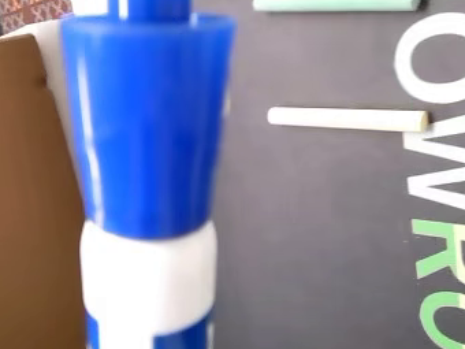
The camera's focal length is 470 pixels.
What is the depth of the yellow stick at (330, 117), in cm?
24.8
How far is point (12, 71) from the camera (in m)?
0.483
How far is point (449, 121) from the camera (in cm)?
21.2
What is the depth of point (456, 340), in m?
0.245
